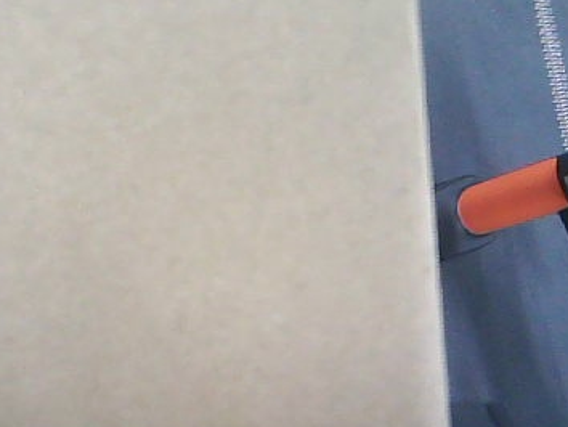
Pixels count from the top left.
Is the spot at pixel 47,217 nearer the camera than the spot at pixel 543,74, or is it the reverse?

spot at pixel 47,217

From where this photo was taken, how far away is the spot at pixel 459,36? (Unit: m) Number only.

0.49

The spot at pixel 488,211 or the spot at pixel 446,69: which one is farther away from the camera?

spot at pixel 446,69

Does the spot at pixel 507,334 appear deeper in the image than the spot at pixel 368,174? (Y/N)

Y

For the log: distance between the spot at pixel 459,36 and the spot at pixel 488,211? (Unit: m) Number only.

0.15

